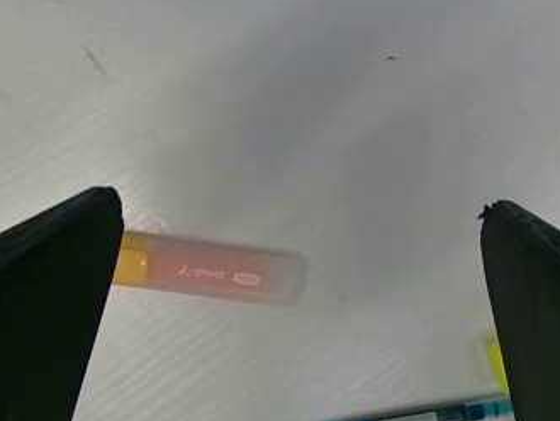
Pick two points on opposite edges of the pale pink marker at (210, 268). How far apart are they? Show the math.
True span ≈ 2.4 cm
Edges: (207, 294), (213, 244)
Span in the image = √((213 - 207)² + (294 - 244)²) = 50 px
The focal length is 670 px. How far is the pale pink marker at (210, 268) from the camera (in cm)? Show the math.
Depth = focal length × true span / span in the image = 670 × 2.4 / 50 = 32.2 cm
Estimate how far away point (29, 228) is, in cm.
11.8
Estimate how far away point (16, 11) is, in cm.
31.4
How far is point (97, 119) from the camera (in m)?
0.320
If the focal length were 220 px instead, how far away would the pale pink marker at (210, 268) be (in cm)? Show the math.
Depth = focal length × true span / span in the image = 220 × 2.4 / 50 = 10.6 cm
